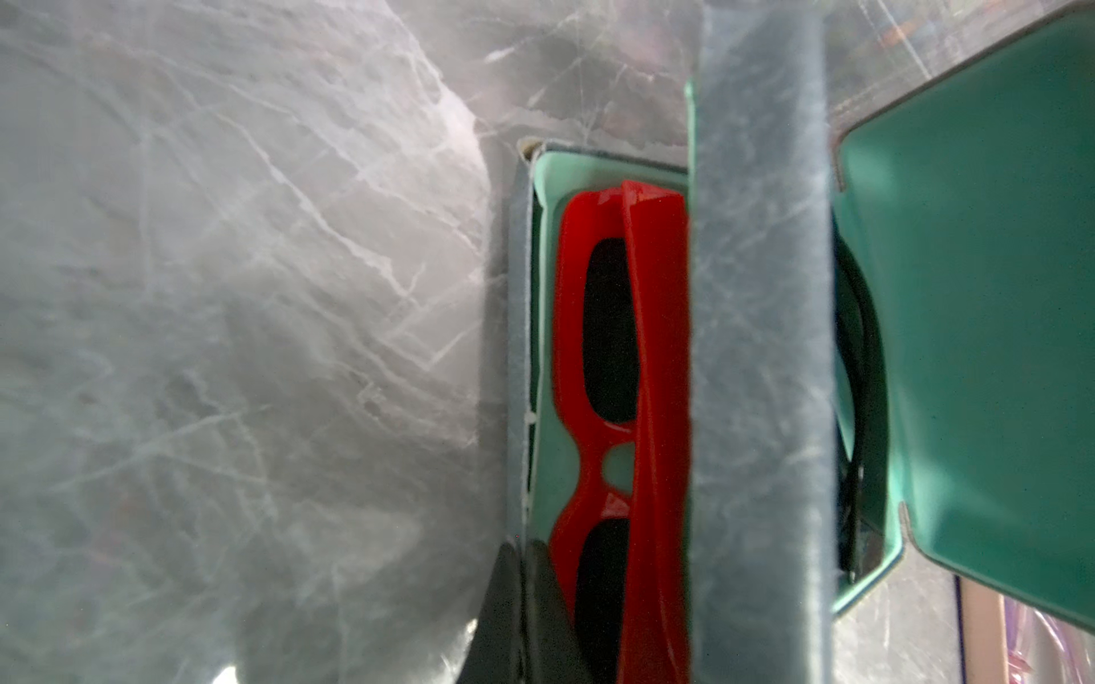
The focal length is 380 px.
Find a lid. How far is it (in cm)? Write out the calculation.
Location: (964, 203)
Endpoints: (964, 67), (964, 574)
Span in pixels = 574 - 67 = 507 px
Actual span ≈ 15.9 cm
Depth = focal length × actual span / span in pixels = 380 × 15.9 / 507 = 11.9 cm
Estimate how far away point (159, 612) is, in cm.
7.9
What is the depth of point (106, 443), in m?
0.077
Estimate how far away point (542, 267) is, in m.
0.104
